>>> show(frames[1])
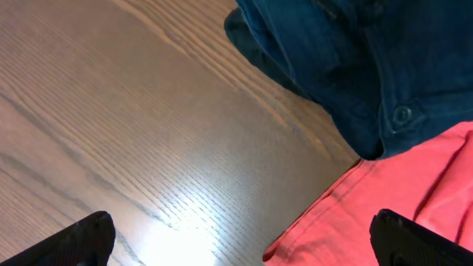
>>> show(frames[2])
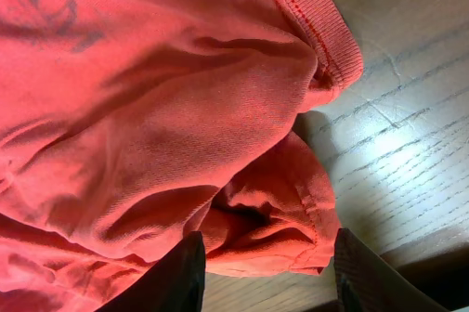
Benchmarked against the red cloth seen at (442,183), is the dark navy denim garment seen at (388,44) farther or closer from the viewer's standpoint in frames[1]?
Closer.
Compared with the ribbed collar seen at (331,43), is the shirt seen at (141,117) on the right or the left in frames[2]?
Left.
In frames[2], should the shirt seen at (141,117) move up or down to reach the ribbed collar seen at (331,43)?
Up.
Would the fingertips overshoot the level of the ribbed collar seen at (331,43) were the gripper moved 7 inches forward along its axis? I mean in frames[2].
Yes.
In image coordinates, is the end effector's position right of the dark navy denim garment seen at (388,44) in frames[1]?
No.
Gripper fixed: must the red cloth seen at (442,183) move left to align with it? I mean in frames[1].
Yes.
